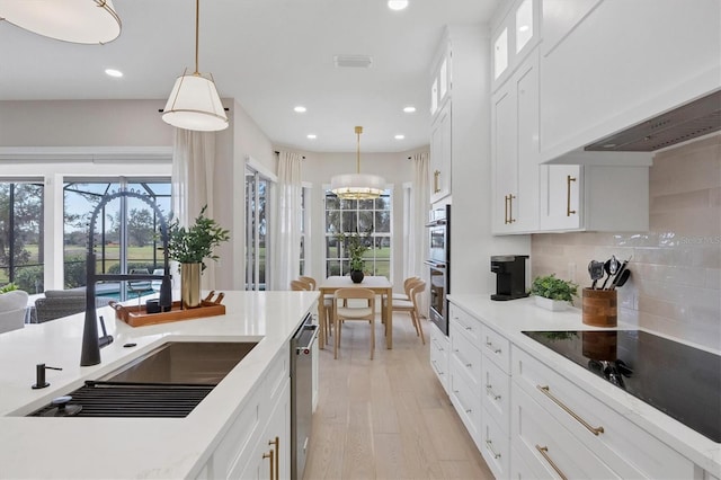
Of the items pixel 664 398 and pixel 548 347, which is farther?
pixel 548 347

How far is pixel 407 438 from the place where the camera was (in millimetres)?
2420

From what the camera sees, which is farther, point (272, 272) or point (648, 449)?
point (272, 272)

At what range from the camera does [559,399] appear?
4.11 ft

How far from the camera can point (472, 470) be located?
208 cm

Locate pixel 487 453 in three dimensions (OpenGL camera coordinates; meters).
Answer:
(0.69, -1.16, -1.94)

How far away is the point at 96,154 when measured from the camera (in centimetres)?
426

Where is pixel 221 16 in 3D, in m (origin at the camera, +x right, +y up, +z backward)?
(-1.02, 1.65, -2.62)

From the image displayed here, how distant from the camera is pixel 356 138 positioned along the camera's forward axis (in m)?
5.64

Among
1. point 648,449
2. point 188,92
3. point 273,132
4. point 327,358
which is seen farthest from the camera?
point 273,132

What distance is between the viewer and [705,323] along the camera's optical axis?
1364 mm

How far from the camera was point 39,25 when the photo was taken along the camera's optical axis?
127 centimetres

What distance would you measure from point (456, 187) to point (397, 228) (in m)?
3.79

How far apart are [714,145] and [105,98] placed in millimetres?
5311

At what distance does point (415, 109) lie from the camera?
443 cm

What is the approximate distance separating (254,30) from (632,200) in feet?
9.24

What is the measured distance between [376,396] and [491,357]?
1501mm

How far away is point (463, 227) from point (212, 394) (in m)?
2.22

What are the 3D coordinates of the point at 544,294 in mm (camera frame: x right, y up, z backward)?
(1129, -335, -2184)

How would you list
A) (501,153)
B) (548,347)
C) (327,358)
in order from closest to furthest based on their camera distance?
(548,347) < (501,153) < (327,358)

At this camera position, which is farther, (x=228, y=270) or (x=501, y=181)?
(x=228, y=270)

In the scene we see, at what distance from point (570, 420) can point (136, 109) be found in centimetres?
499

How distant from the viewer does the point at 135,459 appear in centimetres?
64
